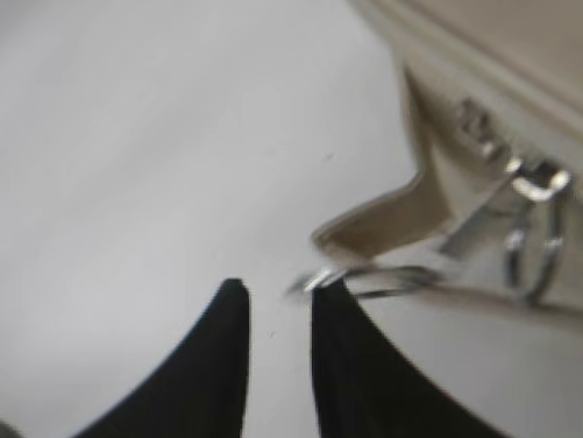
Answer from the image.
[request] What's the depth to the spot at (348, 333)?
a: 9 centimeters b: 44 centimeters c: 26 centimeters d: 16 centimeters
[reply] a
[request] For this image, is the camera closer to the spot at (78, 23) or not, when compared with the spot at (125, 408)?
a: No b: Yes
[reply] a
[request] Does the spot at (346, 367) appear closer to the camera than the spot at (525, 382) in this picture?
a: No b: Yes
[reply] b
